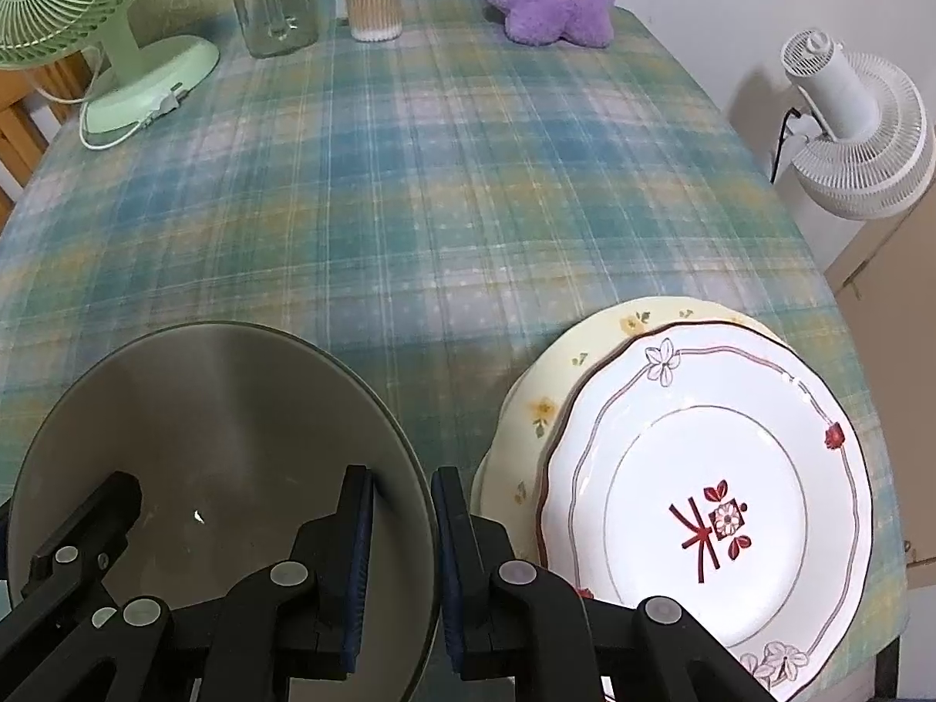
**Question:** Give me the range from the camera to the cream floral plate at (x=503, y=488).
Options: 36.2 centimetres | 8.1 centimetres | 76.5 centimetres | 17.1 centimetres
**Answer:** 17.1 centimetres

